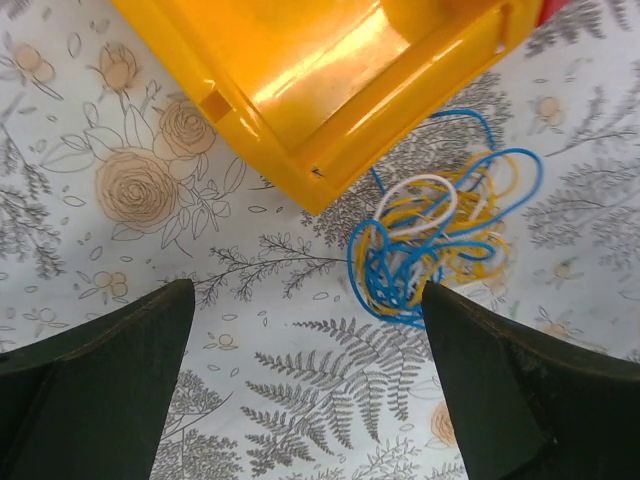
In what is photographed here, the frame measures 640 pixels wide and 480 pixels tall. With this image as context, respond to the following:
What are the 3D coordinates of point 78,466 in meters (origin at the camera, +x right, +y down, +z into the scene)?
(-0.048, 0.045, 0.079)

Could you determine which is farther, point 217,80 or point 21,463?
point 217,80

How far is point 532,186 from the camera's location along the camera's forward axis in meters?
0.212

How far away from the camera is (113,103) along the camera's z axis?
0.592 feet

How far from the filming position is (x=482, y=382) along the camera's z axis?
0.325 feet

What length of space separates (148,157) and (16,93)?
62 mm

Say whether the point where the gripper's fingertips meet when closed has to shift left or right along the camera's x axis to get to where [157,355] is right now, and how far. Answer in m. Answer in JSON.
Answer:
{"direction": "left", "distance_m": 0.044}

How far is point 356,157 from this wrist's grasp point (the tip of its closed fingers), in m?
0.058

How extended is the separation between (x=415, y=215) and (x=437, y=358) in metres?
0.094

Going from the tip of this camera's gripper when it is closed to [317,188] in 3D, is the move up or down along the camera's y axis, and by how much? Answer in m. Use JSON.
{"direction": "up", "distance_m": 0.040}

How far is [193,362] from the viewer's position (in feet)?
0.727

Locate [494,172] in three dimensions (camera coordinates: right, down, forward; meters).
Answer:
(0.097, -0.038, 0.207)

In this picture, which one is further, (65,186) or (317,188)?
(65,186)

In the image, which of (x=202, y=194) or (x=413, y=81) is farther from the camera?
(x=202, y=194)

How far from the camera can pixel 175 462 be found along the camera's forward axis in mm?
240

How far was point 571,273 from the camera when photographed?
9.02 inches

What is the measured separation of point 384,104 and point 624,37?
0.144 m

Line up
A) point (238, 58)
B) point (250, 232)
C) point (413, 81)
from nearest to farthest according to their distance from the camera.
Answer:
point (413, 81)
point (238, 58)
point (250, 232)

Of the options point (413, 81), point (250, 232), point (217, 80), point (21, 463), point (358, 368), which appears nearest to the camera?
point (21, 463)

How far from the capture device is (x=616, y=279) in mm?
233

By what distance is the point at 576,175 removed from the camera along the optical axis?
0.696 feet

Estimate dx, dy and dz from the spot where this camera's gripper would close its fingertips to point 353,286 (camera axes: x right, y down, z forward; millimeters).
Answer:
(24, 6, 68)

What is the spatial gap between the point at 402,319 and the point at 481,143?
0.344 feet

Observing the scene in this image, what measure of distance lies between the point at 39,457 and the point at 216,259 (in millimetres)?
141

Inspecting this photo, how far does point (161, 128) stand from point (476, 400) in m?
0.171

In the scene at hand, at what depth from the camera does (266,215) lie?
20.2cm

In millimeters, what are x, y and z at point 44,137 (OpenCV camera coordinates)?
(-126, -50, 182)
